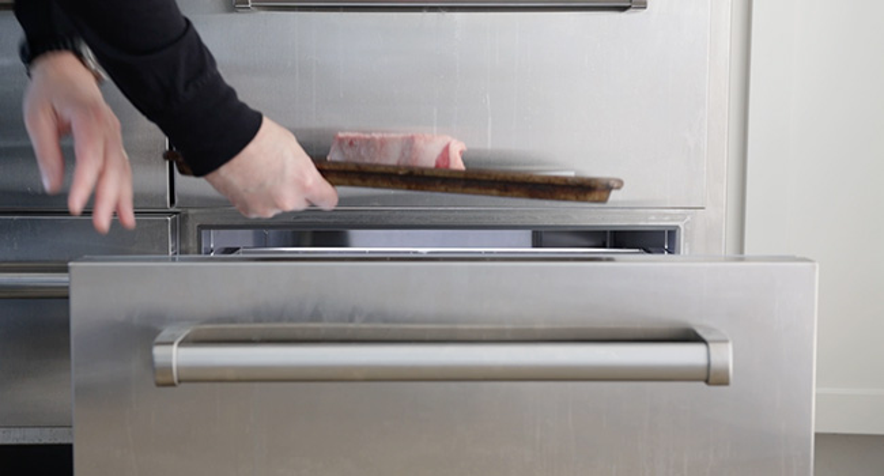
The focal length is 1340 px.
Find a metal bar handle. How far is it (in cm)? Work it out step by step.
Location: (444, 358)
Endpoints: (154, 358), (729, 358)
Apparent span = 729 - 154 = 575 px
Real span ≈ 53.1 cm
Depth = focal length · real span / apparent span = 1340 · 53.1 / 575 = 123.7 cm
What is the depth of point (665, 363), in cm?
123.6
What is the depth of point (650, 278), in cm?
127.4
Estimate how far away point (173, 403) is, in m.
1.28
